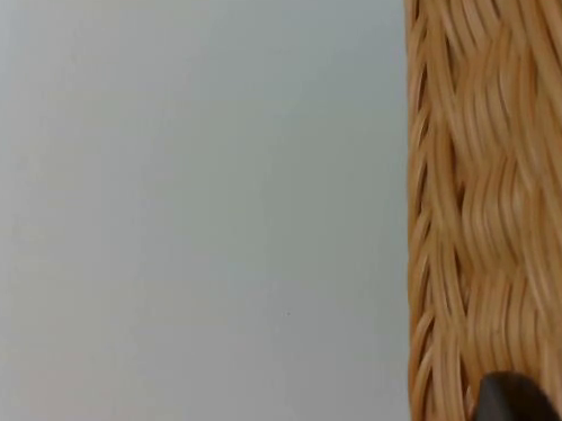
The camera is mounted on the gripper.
The depth at the spot at 422,410 is 13 cm.
The depth at the woven wall at 524,197 is 11 cm.
The depth at the spot at 268,3 is 29 cm.
